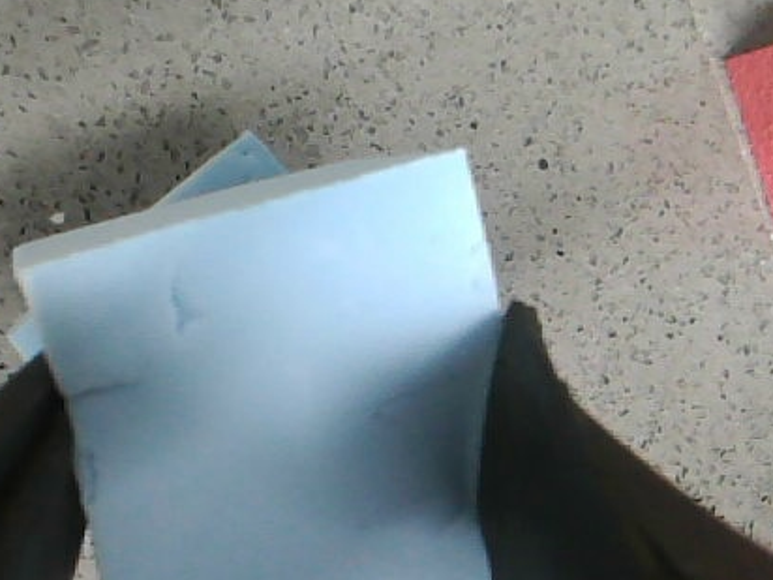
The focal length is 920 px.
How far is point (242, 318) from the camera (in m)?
0.109
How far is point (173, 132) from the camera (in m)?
0.229
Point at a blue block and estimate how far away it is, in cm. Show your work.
Position in the image: (272, 348)
Edges: (82, 483), (489, 378)
Size in pixels = sqrt((489 - 82)**2 + (483 - 378)**2) = 420 px
Physical size ~ 5.2 cm
Depth = focal length * physical size / size in pixels = 920 * 5.2 / 420 = 11.4 cm
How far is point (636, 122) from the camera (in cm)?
26.3
